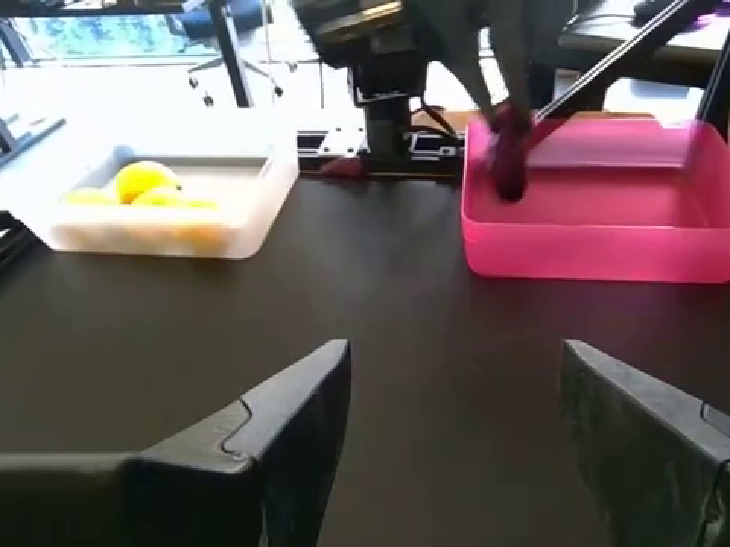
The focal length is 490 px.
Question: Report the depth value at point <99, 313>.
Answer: 0.471 meters

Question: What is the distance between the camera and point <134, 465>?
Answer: 0.040 meters

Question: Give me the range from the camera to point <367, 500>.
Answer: 0.311 meters

